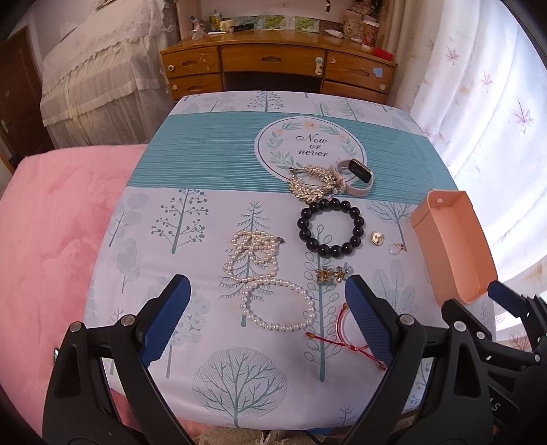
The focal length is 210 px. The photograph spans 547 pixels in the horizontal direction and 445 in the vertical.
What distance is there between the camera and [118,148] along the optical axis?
1.928 ft

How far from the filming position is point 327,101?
0.470 meters

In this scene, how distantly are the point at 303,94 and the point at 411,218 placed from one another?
0.410 metres

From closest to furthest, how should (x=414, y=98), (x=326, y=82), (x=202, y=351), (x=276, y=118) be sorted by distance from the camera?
(x=202, y=351) → (x=276, y=118) → (x=414, y=98) → (x=326, y=82)

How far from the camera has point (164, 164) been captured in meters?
0.345

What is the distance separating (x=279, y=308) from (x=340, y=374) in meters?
0.108

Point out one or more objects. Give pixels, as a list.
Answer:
- pearl strand (274,291)
- pink blanket (51,240)

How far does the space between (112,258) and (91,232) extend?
0.978 feet

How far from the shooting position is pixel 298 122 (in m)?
0.408

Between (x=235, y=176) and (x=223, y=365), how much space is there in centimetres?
26.5

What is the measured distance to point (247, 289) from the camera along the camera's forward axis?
0.734ft

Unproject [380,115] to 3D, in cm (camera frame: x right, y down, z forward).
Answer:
(29.2, -26.0, 44.8)

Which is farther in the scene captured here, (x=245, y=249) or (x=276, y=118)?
(x=276, y=118)

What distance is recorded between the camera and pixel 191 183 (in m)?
0.317

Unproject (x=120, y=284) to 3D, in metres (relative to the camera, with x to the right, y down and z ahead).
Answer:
(-0.203, 0.094, 0.225)

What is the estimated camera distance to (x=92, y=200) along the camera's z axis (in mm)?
468

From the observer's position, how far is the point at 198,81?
3.005 ft
